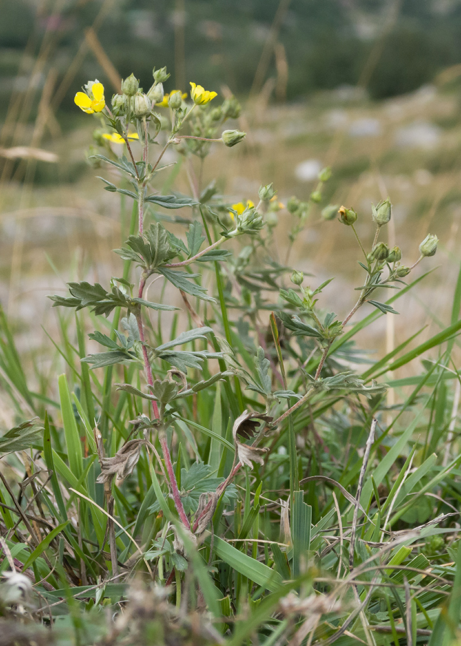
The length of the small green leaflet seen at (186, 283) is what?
2.0 cm

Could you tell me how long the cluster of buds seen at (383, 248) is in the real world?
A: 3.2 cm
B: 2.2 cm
A

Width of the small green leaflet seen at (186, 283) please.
0.6 cm

